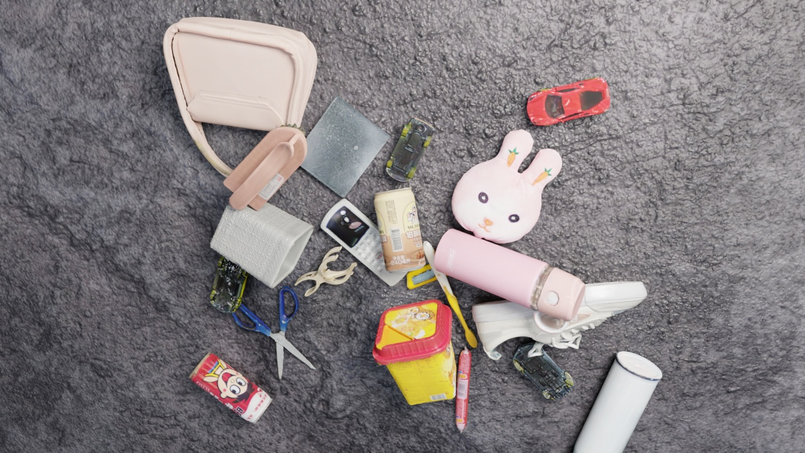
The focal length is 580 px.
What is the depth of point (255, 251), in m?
0.812
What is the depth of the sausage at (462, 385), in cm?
91.7
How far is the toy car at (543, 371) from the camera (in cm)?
87.8
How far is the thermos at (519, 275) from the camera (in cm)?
78.3
